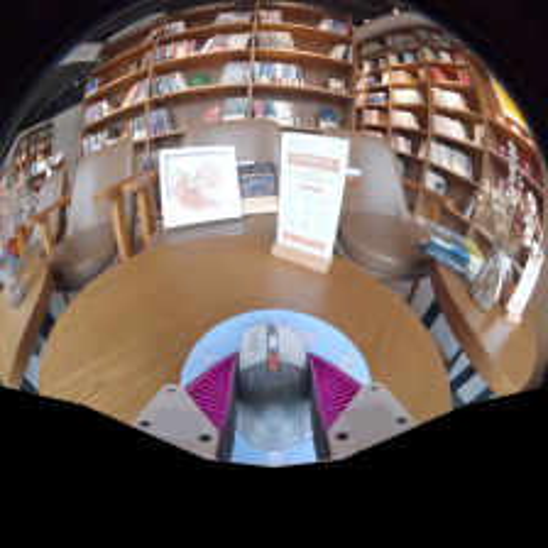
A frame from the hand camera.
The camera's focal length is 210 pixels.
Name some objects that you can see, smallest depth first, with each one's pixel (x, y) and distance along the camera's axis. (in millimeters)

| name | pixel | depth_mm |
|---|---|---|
| blue round mouse pad | [324, 341] | 242 |
| white menu sign | [314, 167] | 281 |
| wooden sign holder | [280, 250] | 384 |
| white framed floral picture | [199, 184] | 677 |
| brown leather chair | [377, 233] | 736 |
| dark blue book | [258, 184] | 779 |
| brown leather chair | [253, 140] | 781 |
| dark blue book | [329, 116] | 1441 |

